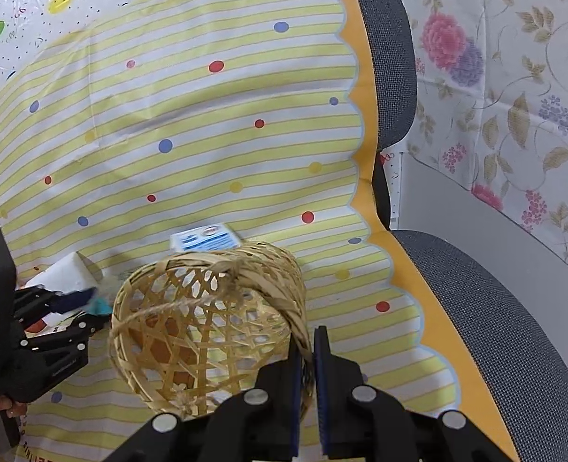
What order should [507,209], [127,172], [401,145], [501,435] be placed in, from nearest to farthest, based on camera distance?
[501,435], [127,172], [507,209], [401,145]

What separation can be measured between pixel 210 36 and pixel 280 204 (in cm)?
21.0

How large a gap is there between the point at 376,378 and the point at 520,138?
40.2 cm

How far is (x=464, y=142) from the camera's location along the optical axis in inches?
16.84

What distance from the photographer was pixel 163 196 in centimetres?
30.3

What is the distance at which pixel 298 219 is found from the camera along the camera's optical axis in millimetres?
356

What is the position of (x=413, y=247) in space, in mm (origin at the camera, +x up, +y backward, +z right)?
(-15, -287, 137)

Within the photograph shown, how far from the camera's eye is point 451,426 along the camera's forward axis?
5.2 cm

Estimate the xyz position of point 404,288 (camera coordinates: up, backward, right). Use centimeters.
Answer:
(-5.0, -24.3, 10.9)

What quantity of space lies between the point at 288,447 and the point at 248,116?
0.283 meters

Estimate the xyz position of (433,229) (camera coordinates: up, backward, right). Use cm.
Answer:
(1.1, -59.7, 33.9)

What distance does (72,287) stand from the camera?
0.289m

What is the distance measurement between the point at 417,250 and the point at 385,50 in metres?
0.221

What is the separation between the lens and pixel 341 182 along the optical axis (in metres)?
0.338

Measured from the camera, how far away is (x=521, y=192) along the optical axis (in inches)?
13.28

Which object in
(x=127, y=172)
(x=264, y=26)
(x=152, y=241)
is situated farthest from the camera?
(x=152, y=241)

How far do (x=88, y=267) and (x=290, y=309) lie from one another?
34.4cm

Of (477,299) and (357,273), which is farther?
(357,273)

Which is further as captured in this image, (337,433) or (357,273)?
(357,273)

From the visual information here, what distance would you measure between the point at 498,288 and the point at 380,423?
229mm

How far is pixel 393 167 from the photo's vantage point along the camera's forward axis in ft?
2.085

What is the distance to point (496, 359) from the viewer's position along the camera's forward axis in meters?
0.156
